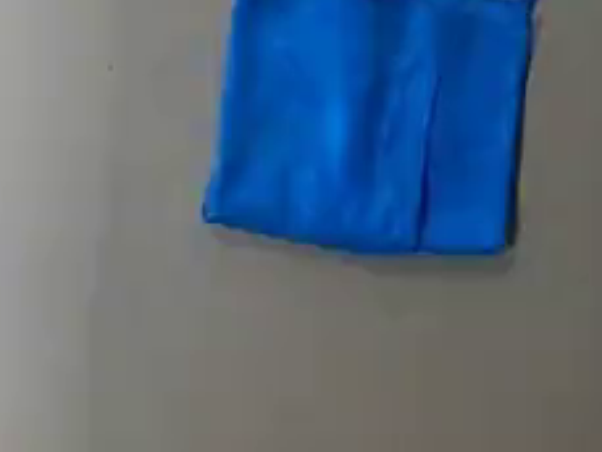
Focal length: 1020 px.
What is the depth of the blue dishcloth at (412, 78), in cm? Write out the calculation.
Physical size ≈ 16.5 cm
Edges: (230, 50), (521, 96)
Size in the image = √((521 − 230)² + (96 − 50)²) = 295 px
Distance = focal length × physical size / size in the image = 1020 × 16.5 / 295 = 57.1 cm
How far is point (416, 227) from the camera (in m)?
0.577
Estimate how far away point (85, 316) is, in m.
0.598
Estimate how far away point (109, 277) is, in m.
0.595
